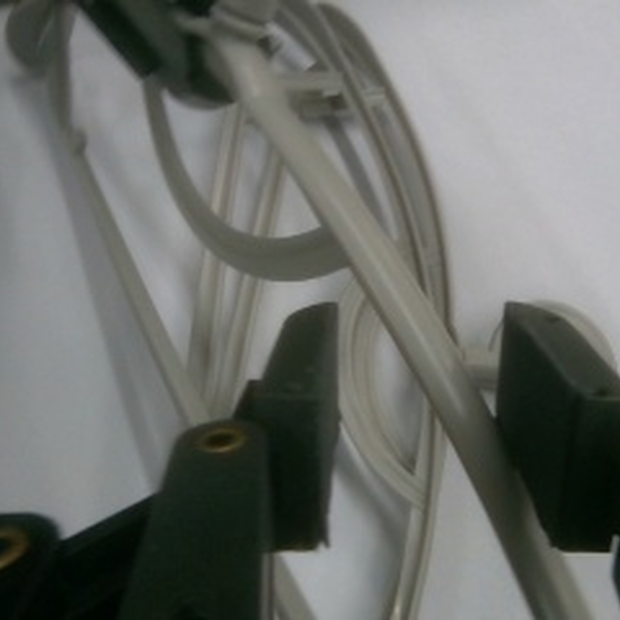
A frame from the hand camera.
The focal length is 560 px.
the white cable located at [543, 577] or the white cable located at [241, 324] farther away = the white cable located at [241, 324]
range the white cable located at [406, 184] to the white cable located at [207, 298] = 12.2cm
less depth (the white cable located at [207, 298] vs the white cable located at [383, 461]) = the white cable located at [383, 461]
